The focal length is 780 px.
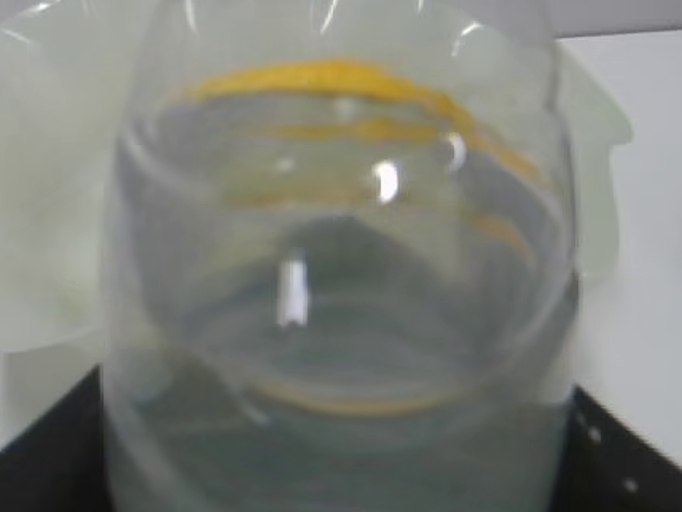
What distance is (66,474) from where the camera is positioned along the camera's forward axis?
8.3cm

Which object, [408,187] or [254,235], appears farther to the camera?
[408,187]

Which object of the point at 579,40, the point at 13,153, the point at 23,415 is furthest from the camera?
the point at 579,40

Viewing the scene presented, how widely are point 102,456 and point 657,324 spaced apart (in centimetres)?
19.3

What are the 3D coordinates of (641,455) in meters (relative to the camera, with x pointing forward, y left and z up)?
(0.091, -0.033, -0.022)

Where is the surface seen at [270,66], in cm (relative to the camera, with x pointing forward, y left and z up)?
(32.6, 3.0, 8.0)

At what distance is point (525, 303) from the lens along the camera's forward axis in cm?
25.0

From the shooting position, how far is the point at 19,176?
0.775 ft

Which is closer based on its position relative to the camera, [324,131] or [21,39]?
[21,39]

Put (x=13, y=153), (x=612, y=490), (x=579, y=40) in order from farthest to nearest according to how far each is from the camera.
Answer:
(x=579, y=40) → (x=13, y=153) → (x=612, y=490)

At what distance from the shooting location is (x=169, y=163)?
28.3cm

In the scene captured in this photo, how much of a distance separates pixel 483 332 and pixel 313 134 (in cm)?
10.8

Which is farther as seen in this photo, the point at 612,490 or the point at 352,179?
the point at 352,179

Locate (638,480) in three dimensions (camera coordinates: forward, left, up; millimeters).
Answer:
(85, -30, -23)

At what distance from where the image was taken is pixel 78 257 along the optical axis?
24.3 centimetres

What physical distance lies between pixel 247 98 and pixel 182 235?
0.080 meters

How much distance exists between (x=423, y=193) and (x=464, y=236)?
0.079 feet

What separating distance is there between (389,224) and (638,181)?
0.100 metres

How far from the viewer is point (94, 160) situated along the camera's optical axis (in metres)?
0.274

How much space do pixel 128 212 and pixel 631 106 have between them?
22.0cm

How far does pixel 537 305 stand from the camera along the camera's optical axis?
0.249 meters

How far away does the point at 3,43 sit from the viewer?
9.90 inches

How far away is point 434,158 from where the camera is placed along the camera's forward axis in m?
0.295
